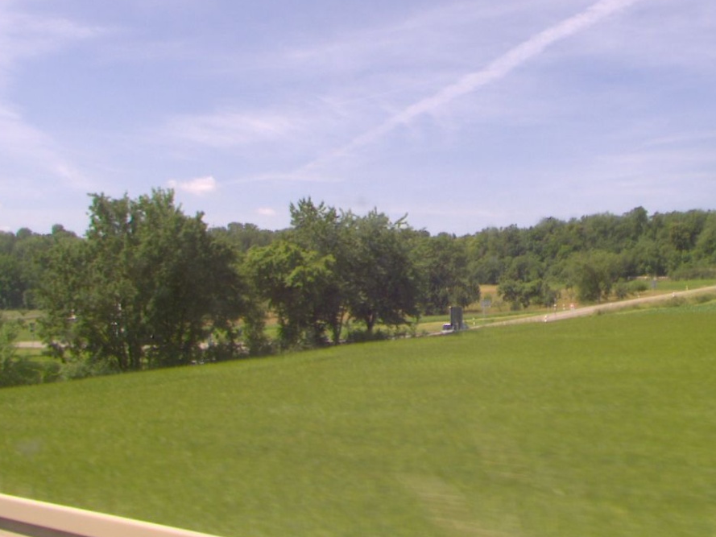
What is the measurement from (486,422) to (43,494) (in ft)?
31.4

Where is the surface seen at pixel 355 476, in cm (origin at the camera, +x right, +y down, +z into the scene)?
(-3, 345, 1352)

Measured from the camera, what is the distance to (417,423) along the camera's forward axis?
1895cm

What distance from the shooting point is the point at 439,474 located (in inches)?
514

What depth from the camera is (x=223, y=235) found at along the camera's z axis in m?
49.6

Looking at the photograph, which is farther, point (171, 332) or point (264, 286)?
point (264, 286)

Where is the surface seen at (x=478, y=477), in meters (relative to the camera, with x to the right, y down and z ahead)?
(1.99, 3.30, 12.69)

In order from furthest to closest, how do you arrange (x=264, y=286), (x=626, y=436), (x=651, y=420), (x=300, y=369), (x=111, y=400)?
(x=264, y=286)
(x=300, y=369)
(x=111, y=400)
(x=651, y=420)
(x=626, y=436)

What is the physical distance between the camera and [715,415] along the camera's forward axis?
1796cm

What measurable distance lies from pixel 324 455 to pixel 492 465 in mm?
3576

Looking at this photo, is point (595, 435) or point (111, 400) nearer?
point (595, 435)

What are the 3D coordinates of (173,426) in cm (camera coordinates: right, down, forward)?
(-474, 395, 2075)

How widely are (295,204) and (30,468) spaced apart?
43.6m

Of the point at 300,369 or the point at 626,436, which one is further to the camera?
the point at 300,369

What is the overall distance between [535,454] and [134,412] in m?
14.1

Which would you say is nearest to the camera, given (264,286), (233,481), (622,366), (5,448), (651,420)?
(233,481)

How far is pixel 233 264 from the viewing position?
156 feet

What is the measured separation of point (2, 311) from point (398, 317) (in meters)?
30.9

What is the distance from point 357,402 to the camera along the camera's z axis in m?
24.1

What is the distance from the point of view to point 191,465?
1518 cm

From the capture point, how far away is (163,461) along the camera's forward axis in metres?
16.0

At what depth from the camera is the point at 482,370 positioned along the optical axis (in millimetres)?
31698

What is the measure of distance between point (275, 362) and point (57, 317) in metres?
11.0
